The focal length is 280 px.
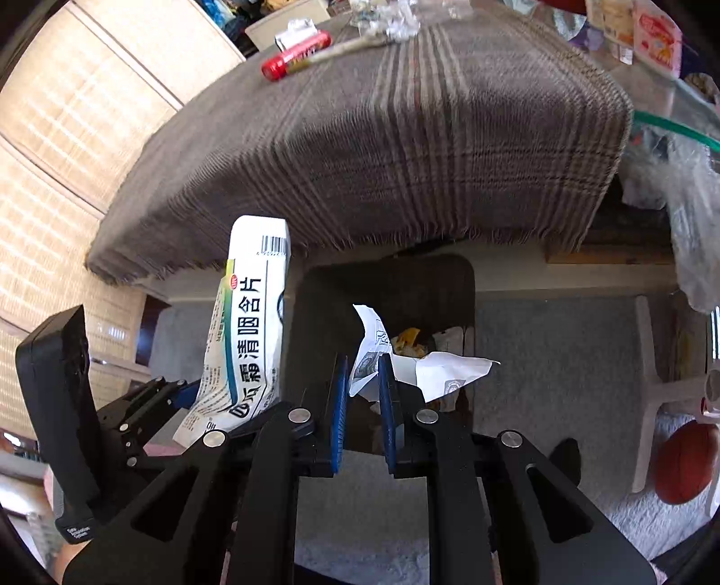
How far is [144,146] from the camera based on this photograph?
0.602m

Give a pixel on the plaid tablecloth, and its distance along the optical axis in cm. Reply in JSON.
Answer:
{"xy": [405, 149], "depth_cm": 15.9}

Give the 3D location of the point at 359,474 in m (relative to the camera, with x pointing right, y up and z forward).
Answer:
(0.001, -0.315, 0.417)

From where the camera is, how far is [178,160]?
10.78 inches

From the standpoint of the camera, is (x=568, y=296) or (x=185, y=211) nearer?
(x=185, y=211)

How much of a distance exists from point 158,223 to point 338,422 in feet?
1.090

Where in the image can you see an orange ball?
(684,464)

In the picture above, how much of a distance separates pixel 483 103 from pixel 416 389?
0.496 feet

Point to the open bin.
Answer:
(405, 288)

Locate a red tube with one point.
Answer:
(297, 56)

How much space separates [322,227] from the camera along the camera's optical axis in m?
0.260

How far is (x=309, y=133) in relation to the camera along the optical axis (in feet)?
0.519

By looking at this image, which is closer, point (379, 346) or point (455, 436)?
point (455, 436)

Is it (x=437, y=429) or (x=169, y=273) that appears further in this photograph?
(x=169, y=273)

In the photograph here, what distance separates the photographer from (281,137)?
167mm

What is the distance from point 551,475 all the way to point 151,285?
969 mm

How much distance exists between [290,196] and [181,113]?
0.653m

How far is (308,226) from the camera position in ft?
0.863

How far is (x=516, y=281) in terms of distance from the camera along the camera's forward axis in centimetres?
39.5

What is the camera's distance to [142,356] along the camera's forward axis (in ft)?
2.445

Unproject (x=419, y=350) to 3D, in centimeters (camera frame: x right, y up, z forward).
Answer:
(8.9, -8.1, 40.1)
